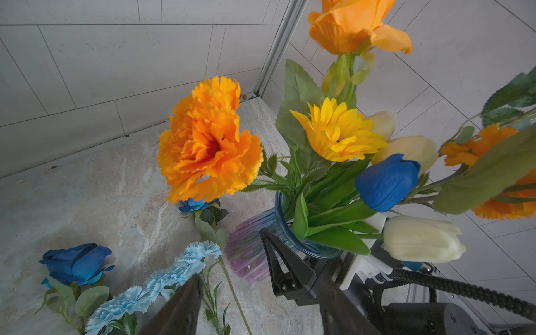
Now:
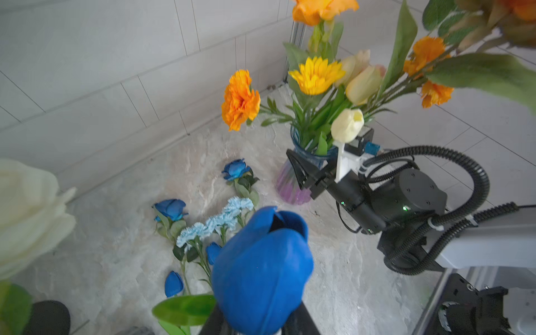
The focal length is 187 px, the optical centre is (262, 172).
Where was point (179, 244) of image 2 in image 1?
[91, 332]
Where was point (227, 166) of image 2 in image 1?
hidden
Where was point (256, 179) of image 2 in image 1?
[225, 212]
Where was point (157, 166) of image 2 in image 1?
[63, 181]
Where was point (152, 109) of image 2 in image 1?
[64, 88]
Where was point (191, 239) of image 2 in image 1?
[115, 319]
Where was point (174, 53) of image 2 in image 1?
[120, 12]
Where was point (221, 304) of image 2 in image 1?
on the gripper
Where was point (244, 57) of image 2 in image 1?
[220, 51]
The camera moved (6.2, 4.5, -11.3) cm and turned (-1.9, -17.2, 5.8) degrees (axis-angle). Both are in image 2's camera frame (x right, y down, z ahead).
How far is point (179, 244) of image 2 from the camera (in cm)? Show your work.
In image 1: (91, 332)
Lens distortion: small, but non-square pixels can throw off triangulation
Estimated depth: about 38.9 cm
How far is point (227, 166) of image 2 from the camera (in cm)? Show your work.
In image 1: hidden, so can't triangulate
Estimated depth: about 49.4 cm
